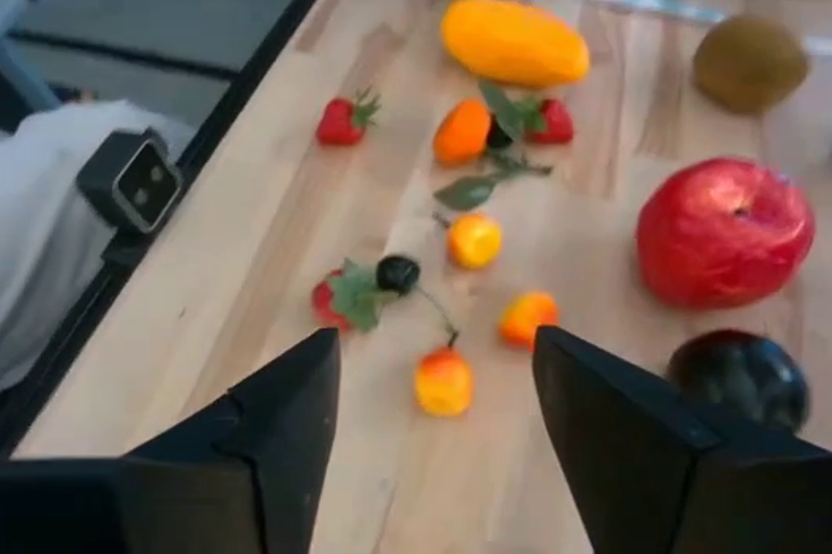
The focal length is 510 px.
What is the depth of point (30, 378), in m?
0.272
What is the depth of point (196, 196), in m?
0.338
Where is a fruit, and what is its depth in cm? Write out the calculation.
Position in the image: (727, 229)
Edges: (725, 158), (725, 306)
Size in pixels = 306 - 158 = 148 px
Physical size ~ 7.4 cm
Depth = focal length * physical size / size in pixels = 510 * 7.4 / 148 = 25.5 cm
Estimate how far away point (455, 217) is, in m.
0.327
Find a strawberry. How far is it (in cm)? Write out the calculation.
Position in the image: (348, 117)
Edges: (322, 116), (371, 116)
Size in pixels = 371 - 322 = 49 px
Physical size ~ 3.3 cm
Depth = focal length * physical size / size in pixels = 510 * 3.3 / 49 = 34.3 cm
